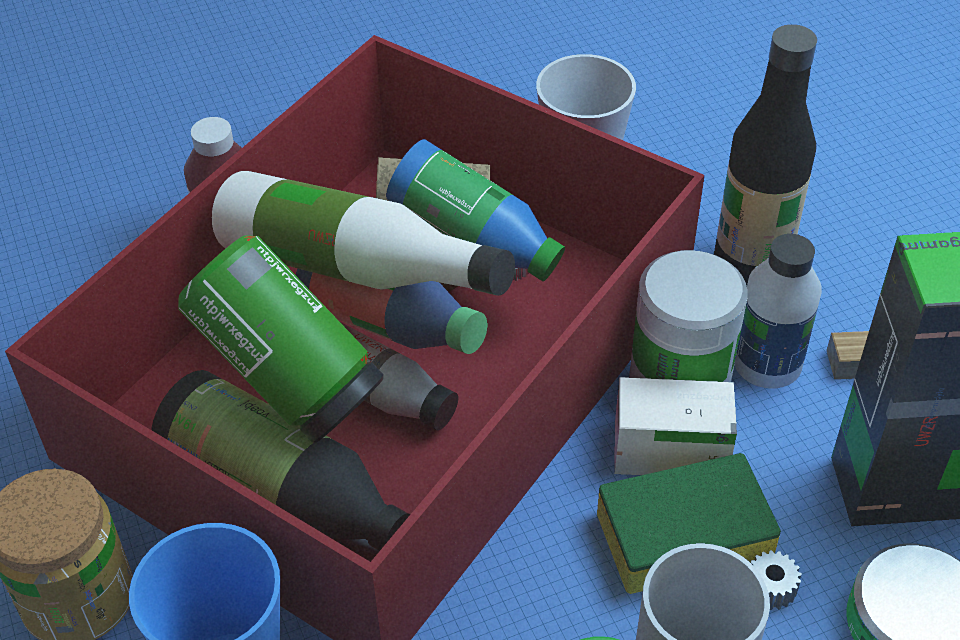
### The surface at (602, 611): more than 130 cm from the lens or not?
No.

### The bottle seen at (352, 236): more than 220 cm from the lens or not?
No.

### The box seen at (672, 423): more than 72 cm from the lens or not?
Yes.

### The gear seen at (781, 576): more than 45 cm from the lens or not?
Yes.

